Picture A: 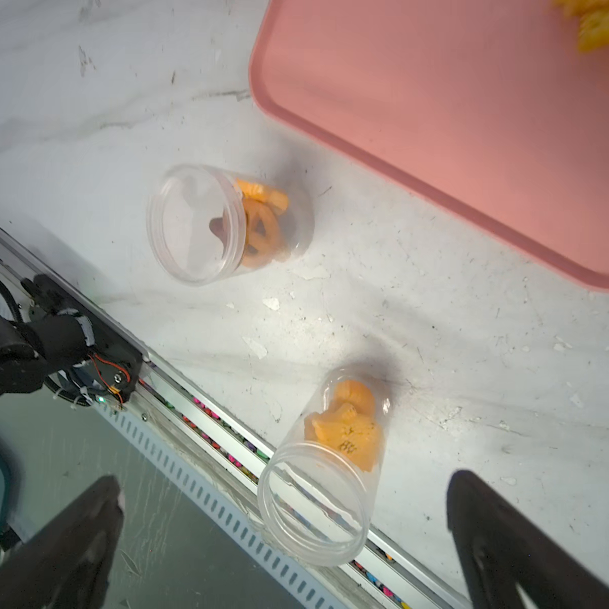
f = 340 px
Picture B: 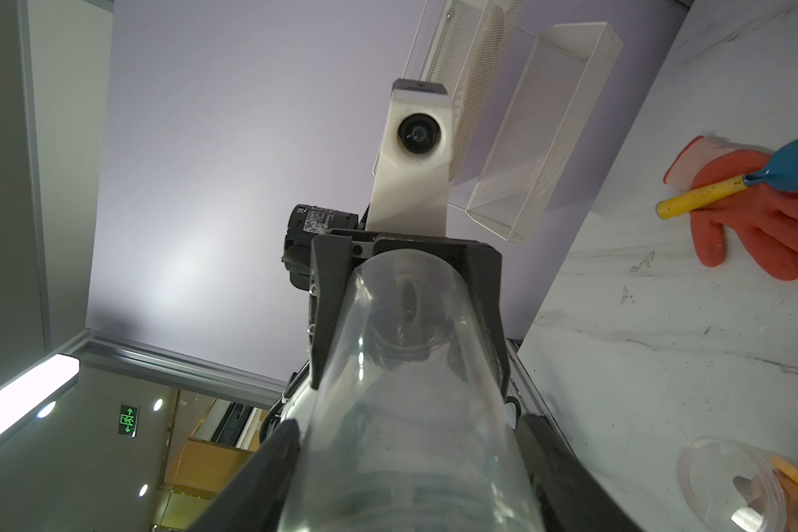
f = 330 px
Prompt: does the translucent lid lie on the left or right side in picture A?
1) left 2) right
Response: 1) left

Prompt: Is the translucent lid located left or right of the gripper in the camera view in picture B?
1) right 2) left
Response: 1) right

